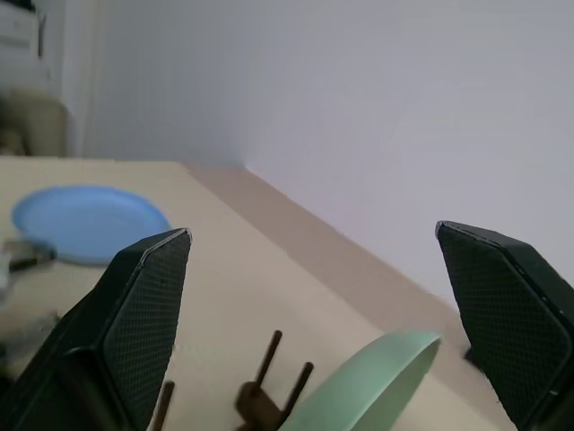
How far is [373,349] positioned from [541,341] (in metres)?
0.128

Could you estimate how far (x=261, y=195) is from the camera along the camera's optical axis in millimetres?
832

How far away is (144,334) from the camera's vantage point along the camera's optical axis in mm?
70

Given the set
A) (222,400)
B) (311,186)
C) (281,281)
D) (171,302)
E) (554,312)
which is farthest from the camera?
(311,186)

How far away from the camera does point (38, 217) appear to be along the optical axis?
1.544ft

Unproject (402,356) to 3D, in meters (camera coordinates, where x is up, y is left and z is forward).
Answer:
(-0.069, -0.059, 0.173)

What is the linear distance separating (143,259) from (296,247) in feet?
1.921

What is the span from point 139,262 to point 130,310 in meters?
0.010

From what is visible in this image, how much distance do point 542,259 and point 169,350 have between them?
0.083 meters

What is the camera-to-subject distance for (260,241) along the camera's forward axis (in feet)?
2.065

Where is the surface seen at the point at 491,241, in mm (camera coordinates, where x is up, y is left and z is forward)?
(-6, -46, 77)

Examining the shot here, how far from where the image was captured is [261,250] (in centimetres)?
59.9

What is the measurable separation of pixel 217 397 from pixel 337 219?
0.525 metres

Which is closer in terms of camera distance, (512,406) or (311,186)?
(512,406)

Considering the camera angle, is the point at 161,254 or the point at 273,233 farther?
the point at 273,233

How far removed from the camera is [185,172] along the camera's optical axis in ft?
2.645

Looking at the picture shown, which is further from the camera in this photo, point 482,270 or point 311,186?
point 311,186

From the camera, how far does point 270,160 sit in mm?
898

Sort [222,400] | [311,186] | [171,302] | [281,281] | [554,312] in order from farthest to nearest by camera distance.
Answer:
[311,186], [281,281], [222,400], [171,302], [554,312]

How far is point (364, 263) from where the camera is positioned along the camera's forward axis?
0.680m

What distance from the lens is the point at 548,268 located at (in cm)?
6.8

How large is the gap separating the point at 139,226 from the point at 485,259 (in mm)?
527

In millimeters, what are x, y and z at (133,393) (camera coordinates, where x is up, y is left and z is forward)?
(-33, 28, 66)
